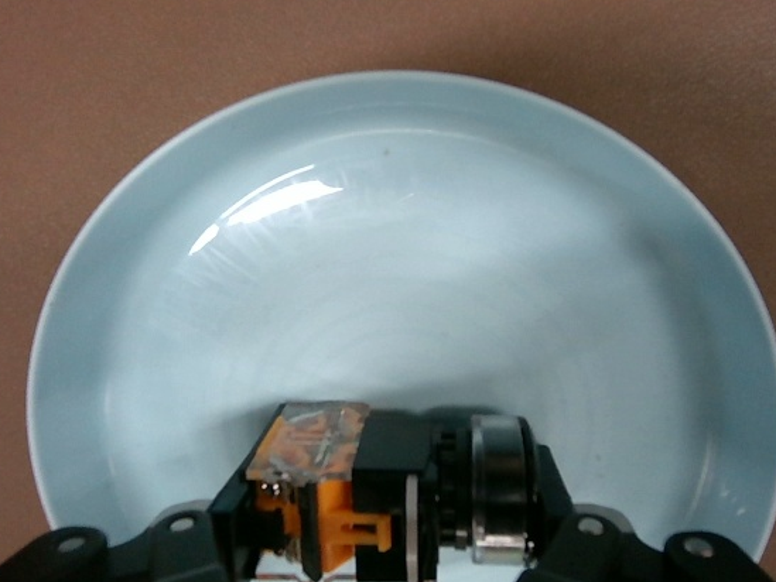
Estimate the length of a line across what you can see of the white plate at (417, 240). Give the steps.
True size ≈ 16.6 cm
Opposite edges: (47, 300), (767, 319)
Apparent size = √((767 − 47)² + (319 − 300)²) = 720 px
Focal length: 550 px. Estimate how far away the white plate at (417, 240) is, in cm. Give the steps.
Depth = focal length × true size / apparent size = 550 × 16.6 / 720 = 12.7 cm
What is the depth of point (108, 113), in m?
0.136
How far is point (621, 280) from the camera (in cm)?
13.2
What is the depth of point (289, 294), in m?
0.138
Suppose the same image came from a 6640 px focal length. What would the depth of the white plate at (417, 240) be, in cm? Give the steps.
Depth = focal length × true size / apparent size = 6640 × 16.6 / 720 = 153.1 cm
